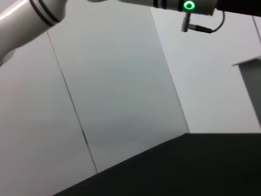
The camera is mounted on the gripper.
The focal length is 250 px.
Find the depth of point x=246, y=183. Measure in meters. 0.449 meters.
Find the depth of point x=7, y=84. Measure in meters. 0.720 meters.
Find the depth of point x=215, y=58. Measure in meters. 0.785 meters.
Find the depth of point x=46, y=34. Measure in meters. 0.786 meters.
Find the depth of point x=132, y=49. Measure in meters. 0.930 meters.
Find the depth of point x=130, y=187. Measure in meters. 0.608 meters.
